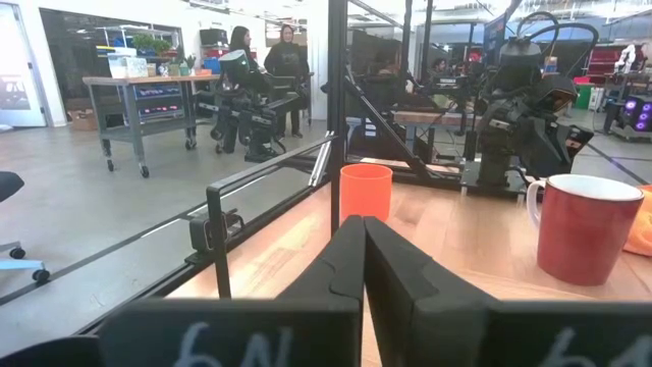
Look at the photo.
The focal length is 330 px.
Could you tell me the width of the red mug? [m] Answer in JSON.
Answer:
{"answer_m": 0.131}
